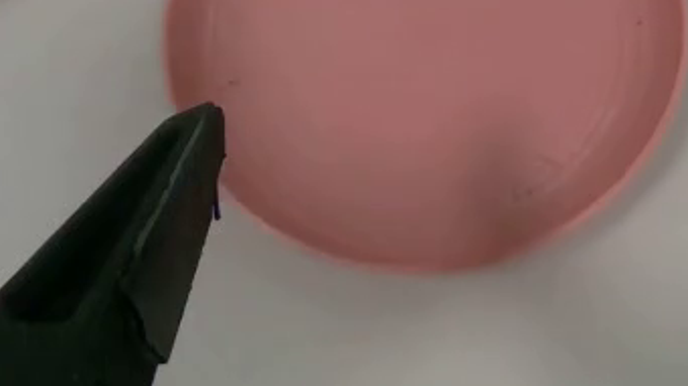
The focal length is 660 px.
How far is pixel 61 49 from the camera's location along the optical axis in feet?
0.862

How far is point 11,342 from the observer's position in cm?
8.0

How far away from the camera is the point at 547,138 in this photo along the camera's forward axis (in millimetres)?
224

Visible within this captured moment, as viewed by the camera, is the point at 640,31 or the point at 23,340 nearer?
the point at 23,340

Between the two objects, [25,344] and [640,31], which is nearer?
[25,344]

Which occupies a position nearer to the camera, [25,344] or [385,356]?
[25,344]

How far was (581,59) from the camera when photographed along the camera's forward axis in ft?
0.742

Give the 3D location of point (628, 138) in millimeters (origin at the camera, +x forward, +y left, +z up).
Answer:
(206, -93, 18)

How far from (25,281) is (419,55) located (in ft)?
0.589

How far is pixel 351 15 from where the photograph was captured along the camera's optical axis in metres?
0.247

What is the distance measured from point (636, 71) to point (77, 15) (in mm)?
211

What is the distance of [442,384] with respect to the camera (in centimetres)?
21.0

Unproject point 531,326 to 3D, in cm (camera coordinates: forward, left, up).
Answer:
(21.0, -6.0, -4.3)

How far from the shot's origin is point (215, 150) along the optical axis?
0.123 meters

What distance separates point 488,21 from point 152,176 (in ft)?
0.554

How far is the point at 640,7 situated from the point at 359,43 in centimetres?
10.2

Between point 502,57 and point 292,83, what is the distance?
0.077 m

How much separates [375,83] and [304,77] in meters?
0.026

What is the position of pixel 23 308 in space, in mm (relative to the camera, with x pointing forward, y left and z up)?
(86, 38, -13)

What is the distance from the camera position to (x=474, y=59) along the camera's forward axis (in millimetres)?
237

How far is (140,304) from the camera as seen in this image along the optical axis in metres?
0.092
